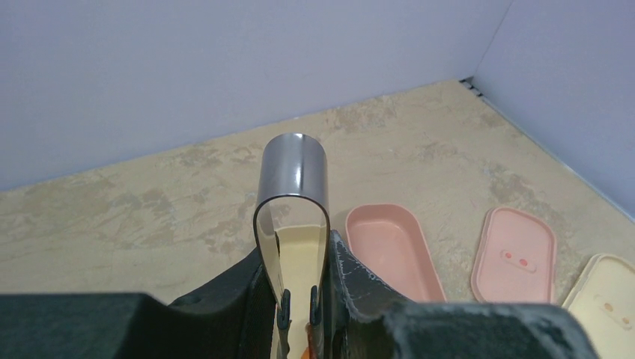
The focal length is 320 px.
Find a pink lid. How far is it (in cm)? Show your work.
Location: (514, 263)
Edges: (477, 253), (555, 258)
Span in pixels = √((555 - 477)² + (258 - 253)²) = 78 px
True span ≈ 11.4 cm
Depth = focal length · true span / span in pixels = 320 · 11.4 / 78 = 46.8 cm
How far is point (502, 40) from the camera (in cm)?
69.4
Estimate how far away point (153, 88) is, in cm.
45.0
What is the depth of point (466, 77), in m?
0.78
